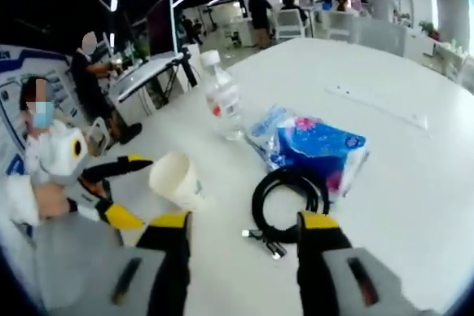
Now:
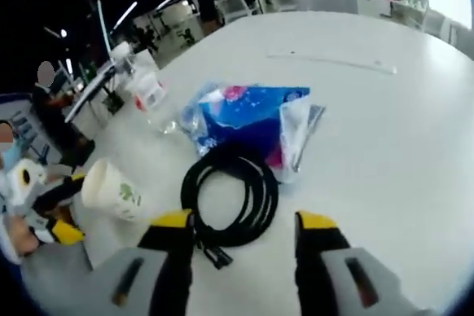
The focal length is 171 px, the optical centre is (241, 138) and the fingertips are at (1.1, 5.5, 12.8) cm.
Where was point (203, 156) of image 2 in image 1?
[273, 171]
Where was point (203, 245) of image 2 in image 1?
[266, 240]
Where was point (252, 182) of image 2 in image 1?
[311, 199]
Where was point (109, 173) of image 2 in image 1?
[190, 168]
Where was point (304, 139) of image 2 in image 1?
[353, 174]
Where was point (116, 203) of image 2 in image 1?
[187, 195]
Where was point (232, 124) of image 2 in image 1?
[305, 152]
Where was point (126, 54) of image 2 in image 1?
[215, 62]
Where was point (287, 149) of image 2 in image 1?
[342, 181]
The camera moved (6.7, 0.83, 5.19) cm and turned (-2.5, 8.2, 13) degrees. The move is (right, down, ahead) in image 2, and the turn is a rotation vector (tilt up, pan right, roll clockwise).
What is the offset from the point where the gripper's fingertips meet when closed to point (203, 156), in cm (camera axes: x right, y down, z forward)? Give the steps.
Same point in image 1: (273, 171)
Lens distortion: small
Corrected for the turn = (273, 171) rotated by (2.5, -8.2, -13) degrees = (254, 158)
Shift in x = 254 - 203 = 51 px
Pixels from centre = 254 - 241 = 13 px
Depth = (focal length × move right - pixels from centre × move ahead) / shift = (171 × 6.7 - 13 × 5.19) / 51 = (1145.7 - 67.47) / 51 = 1078.23 / 51 = 21.1 cm
Right of the camera ≈ -4.8 cm
Down from the camera ≈ 2.4 cm
From the fingertips = (right, down, depth) - fingertips = (-4.8, 2.4, 21.1) - (1.1, 5.5, 12.8) = (-5.9, -3.1, 8.3) cm
Would closing now pinch that exact spot? no
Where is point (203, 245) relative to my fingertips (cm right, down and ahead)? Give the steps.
Same point in image 1: (266, 240)
Lens distortion: too large to triangulate
Depth by eye ≈ 13.7 cm
Right of the camera ≈ -3.7 cm
Down from the camera ≈ 10.3 cm
From the fingertips = (right, down, depth) - fingertips = (-3.7, 10.3, 13.7) - (1.1, 5.5, 12.8) = (-4.8, 4.8, 0.9) cm
Would closing now pinch that exact spot? no
